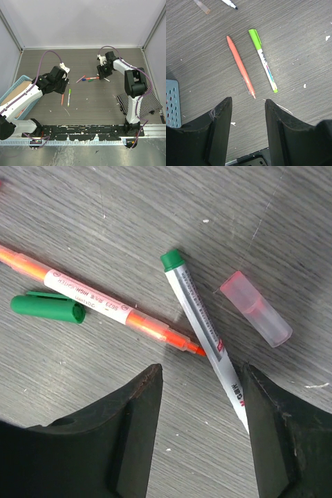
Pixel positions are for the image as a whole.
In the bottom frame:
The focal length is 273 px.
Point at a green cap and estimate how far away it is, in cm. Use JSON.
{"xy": [47, 307], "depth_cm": 14.9}
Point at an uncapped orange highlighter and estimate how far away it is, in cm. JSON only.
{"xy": [104, 304], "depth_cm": 14.4}
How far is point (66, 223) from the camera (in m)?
0.135
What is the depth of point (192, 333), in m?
0.148
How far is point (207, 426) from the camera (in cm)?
17.6
